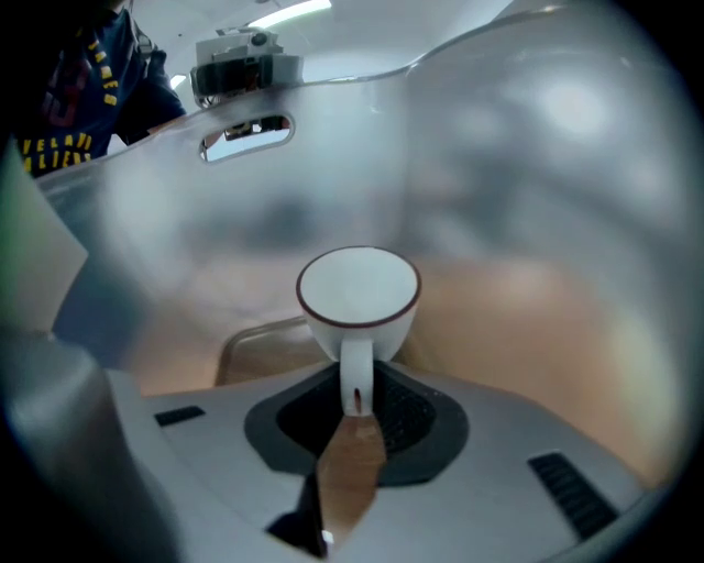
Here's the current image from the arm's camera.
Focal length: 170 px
### does the point at (356, 387) exceed 4 cm in distance from the camera
Reply YES or NO.
YES

### What's the z-distance of the point at (319, 374) from the camera? Measure in centimetres.
8.2 cm

### What is the depth value of the point at (345, 385)? Measure in centimetres.
8.8 cm

### Where along the depth axis is the point at (351, 379), counting from the camera? Measure in centimetres.
8.9 cm

### Tell me the distance between the camera and the point at (316, 370). Measure in centimetres.
8.8 cm

### Please tell me the depth of the point at (355, 395) as seen from the camera. Measure in centimetres.
8.9 cm

### Say the depth of the point at (414, 383). Measure in centimetres.
7.3 cm

